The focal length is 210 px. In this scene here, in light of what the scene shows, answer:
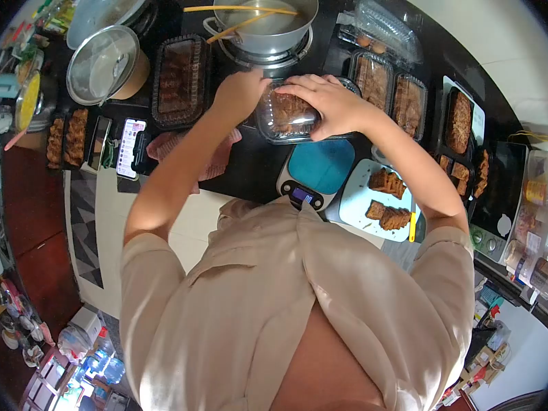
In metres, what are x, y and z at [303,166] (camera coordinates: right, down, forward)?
(0.068, -0.092, 0.491)

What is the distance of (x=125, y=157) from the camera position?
465 mm

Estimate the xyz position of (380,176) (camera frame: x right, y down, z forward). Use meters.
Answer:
(0.277, -0.077, 0.498)

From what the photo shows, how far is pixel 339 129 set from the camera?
1.030ft

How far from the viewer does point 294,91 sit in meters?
0.307

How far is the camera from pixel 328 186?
51.0 cm

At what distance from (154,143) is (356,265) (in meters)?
0.488

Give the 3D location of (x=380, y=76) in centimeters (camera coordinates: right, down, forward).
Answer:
(27.8, -34.1, 42.6)

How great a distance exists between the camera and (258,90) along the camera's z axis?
31.8cm

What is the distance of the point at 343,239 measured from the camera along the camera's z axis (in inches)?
10.13

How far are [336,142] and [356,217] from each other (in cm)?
21.8

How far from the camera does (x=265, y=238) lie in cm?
25.4

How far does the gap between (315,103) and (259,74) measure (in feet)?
0.364

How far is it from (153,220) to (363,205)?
0.504 m

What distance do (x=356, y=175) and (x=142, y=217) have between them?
49.1cm

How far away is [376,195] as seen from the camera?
0.541 m

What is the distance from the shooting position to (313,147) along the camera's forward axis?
471mm

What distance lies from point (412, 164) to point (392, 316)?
0.213 m
